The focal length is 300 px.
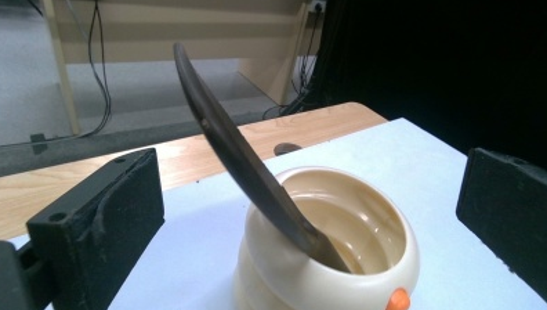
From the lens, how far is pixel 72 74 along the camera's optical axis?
62.29 inches

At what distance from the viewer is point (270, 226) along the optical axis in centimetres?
15.8

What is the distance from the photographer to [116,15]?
1.18 meters

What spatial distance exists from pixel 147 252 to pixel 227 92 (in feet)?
5.92

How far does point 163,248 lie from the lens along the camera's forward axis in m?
0.25

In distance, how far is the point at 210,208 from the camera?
29.0 centimetres

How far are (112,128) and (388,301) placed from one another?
1589 millimetres

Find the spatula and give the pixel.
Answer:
(241, 159)

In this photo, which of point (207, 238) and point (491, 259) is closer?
point (207, 238)

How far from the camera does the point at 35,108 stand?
1492mm

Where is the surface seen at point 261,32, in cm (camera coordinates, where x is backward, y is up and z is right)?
(-158.8, 65.0, -6.2)

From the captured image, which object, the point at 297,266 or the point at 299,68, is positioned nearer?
the point at 297,266

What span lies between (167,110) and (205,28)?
513 millimetres

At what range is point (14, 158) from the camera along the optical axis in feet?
3.99

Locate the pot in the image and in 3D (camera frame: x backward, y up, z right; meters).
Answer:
(325, 289), at (-0.141, -0.064, 0.025)

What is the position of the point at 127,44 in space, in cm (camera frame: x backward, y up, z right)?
(-126.7, 46.5, -61.6)

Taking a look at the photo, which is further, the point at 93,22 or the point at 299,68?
the point at 299,68

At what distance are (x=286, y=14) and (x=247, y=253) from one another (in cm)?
164.6

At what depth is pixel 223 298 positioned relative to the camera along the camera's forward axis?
22.3 cm
